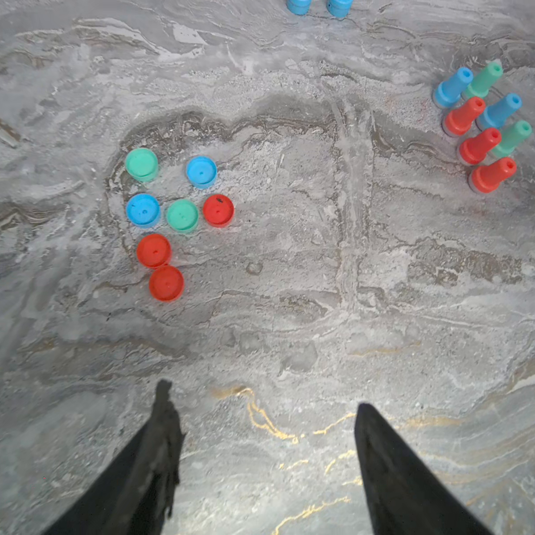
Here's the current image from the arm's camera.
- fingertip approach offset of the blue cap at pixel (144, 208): 7 in
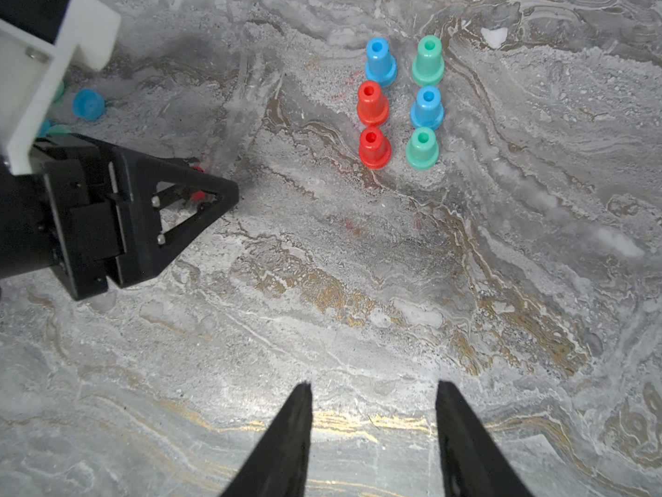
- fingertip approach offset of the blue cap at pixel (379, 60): 8 in
